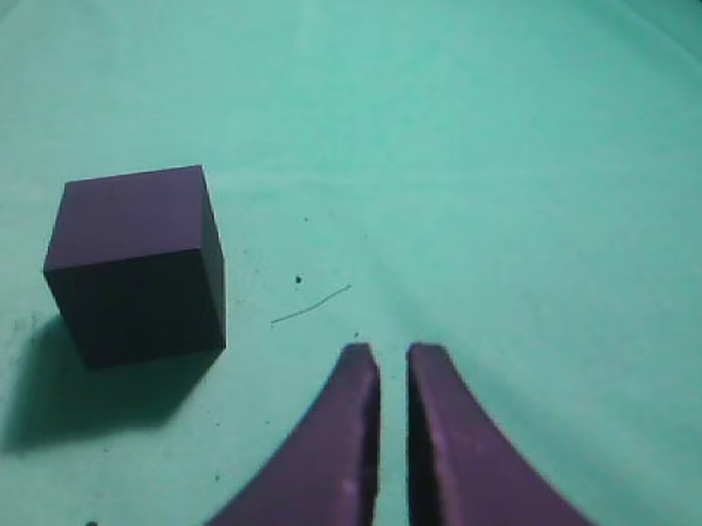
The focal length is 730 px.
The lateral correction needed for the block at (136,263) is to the left.
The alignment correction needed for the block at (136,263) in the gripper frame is 0.089 metres left and 0.066 metres down.
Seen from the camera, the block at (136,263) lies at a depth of 0.271 metres.
